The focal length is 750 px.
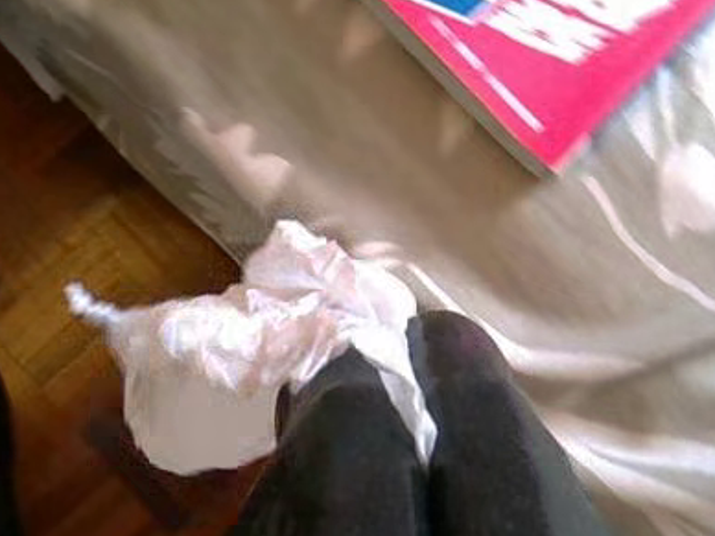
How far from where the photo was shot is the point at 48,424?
2.221 ft

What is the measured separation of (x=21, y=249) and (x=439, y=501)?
2.299 feet

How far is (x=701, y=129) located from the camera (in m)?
0.233

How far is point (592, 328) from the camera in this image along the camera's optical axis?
24.8 centimetres

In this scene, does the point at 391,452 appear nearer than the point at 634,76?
Yes

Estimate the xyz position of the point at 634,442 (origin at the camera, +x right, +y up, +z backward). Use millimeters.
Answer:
(97, -62, -256)

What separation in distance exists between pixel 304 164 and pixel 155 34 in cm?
7.1

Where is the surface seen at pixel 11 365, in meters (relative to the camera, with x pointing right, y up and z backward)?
(-0.324, -0.092, -0.682)

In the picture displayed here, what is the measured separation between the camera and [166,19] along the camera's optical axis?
26.3 centimetres

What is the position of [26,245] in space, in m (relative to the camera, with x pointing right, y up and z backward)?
(-0.308, 0.019, -0.684)

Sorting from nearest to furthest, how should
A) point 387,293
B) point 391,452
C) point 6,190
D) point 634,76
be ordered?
1. point 391,452
2. point 387,293
3. point 634,76
4. point 6,190

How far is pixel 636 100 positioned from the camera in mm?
237

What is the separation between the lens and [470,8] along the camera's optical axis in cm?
23.3

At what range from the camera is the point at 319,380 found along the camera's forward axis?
0.073 meters

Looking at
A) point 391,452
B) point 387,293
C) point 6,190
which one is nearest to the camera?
point 391,452

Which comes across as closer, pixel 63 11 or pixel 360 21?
pixel 360 21

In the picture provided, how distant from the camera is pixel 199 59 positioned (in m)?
0.264

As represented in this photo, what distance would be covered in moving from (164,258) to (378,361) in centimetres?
64.6

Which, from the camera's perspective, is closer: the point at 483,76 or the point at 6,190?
the point at 483,76

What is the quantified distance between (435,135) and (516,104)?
0.029 metres

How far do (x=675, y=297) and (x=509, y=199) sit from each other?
63 mm

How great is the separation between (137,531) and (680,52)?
2.022 feet

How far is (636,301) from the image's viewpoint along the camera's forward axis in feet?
0.802
